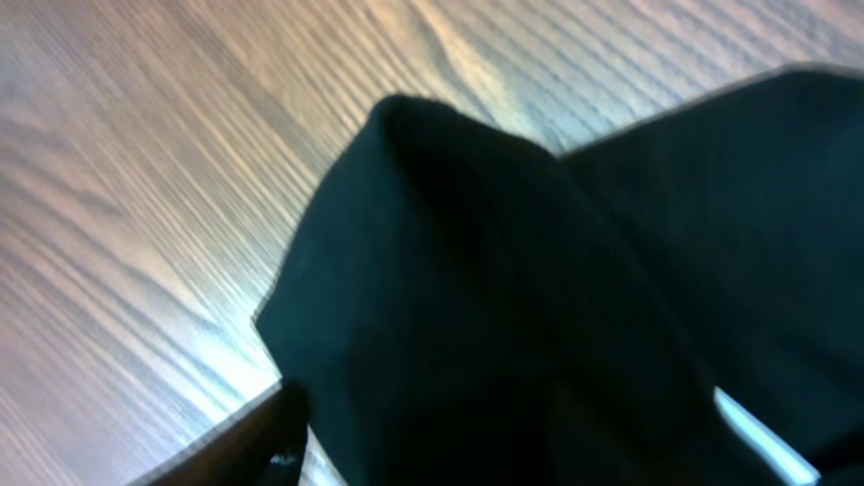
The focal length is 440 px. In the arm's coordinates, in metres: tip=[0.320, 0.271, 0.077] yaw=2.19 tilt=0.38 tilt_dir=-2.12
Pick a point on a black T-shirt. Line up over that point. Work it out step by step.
Black T-shirt: at (513, 270)
Where the gripper would land: (458, 315)
Error right in the image: about 0.021 m
Error up in the image: about 0.019 m
Image right, in the arm's axes = (cos(yaw), sin(yaw)) = (cos(2.19), sin(2.19)) = (-0.580, 0.814)
Image up, in the arm's axes = (-sin(yaw), cos(yaw)) = (-0.814, -0.580)
Move = error right * image right + error up * image up = 0.021 * (-0.580, 0.814) + 0.019 * (-0.814, -0.580) = (-0.028, 0.006) m
Target = tip + move = (0.320, 0.271) + (-0.028, 0.006) = (0.292, 0.277) m
Distance to move = sqrt((-0.028)^2 + 0.006^2) = 0.029 m
Lined up already (within 0.02 m)? 0.029 >= 0.02, so no
